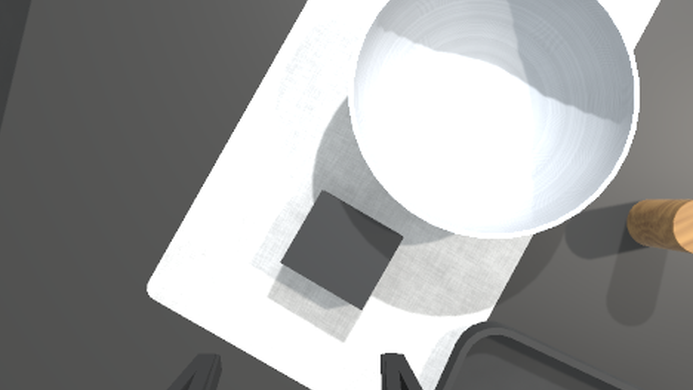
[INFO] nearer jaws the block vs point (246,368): The block
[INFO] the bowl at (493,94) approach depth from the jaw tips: 33.4cm
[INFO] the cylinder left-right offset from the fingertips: Right by 21.1cm
